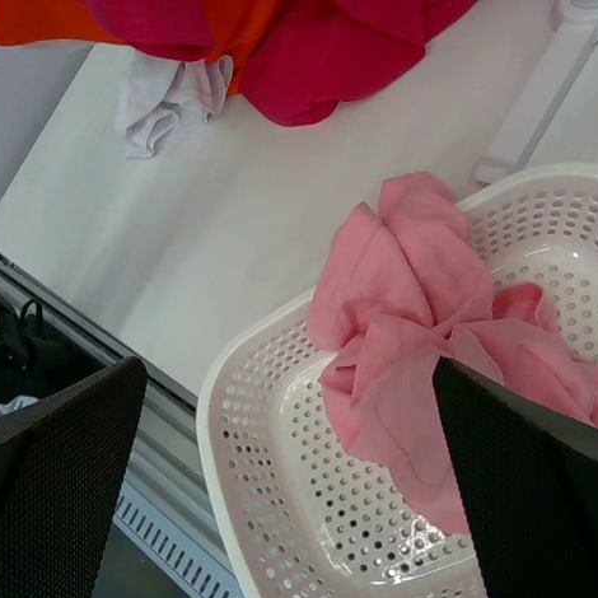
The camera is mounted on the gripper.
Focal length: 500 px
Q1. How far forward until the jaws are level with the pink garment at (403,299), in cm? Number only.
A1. 13.9

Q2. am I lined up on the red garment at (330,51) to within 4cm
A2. no

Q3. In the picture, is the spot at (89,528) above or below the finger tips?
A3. below

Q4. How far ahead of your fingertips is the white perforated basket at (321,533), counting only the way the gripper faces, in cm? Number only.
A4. 2.9

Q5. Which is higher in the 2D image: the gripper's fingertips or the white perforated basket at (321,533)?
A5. the gripper's fingertips

